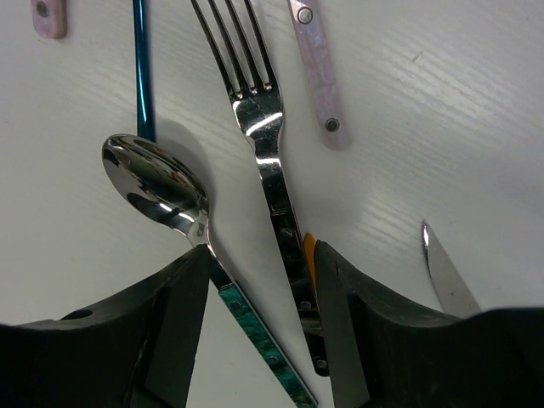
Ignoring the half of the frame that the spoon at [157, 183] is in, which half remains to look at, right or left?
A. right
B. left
A

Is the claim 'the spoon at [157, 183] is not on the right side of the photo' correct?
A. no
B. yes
B

